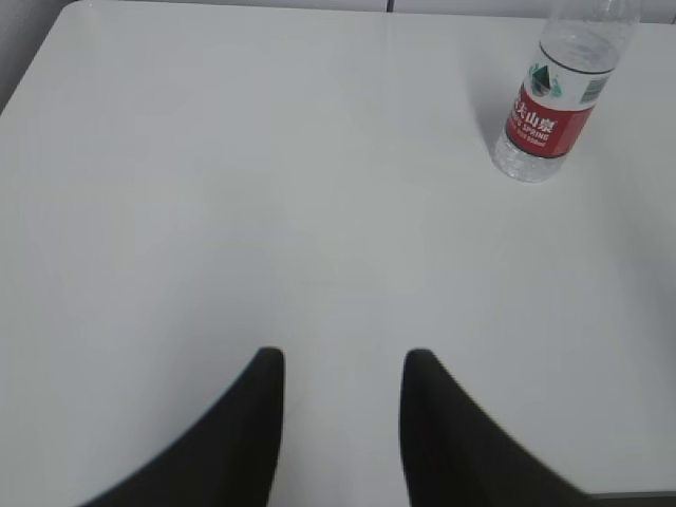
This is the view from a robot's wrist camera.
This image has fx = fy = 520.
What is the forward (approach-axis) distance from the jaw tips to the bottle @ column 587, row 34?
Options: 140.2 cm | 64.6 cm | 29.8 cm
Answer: 29.8 cm
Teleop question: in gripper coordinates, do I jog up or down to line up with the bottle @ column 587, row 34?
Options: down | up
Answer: up
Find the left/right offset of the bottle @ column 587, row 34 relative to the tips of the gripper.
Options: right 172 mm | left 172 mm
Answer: right 172 mm
